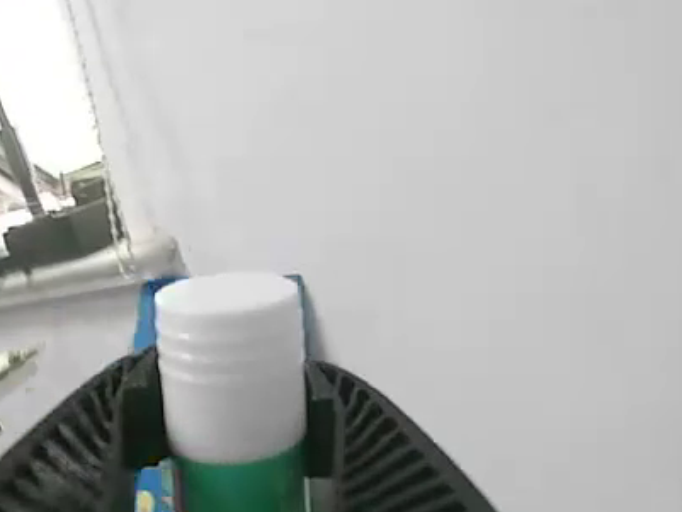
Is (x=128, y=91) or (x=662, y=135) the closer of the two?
(x=662, y=135)

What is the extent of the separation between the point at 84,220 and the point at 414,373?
0.348m

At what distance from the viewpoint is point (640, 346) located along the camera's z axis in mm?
472

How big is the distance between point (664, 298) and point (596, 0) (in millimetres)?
169

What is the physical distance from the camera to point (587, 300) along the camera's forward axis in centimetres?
47.9

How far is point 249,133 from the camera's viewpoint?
0.562 metres

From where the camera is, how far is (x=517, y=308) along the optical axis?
0.503 meters

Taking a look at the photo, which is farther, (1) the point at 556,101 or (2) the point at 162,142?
(2) the point at 162,142

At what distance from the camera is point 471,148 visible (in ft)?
1.579

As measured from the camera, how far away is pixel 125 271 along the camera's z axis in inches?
25.80

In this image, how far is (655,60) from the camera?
0.416 metres

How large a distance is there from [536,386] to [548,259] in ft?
0.290

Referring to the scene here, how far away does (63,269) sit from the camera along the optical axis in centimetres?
70.5

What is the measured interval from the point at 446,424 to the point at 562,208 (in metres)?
0.180

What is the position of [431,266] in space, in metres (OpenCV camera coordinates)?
(0.060, 0.007, 0.524)

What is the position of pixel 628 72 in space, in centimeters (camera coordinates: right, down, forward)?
(15.1, -9.8, 42.4)

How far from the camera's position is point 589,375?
494 millimetres

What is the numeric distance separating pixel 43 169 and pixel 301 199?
0.337 metres

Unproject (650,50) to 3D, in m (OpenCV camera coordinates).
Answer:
(0.159, -0.107, 0.415)

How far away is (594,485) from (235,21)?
1.275 feet
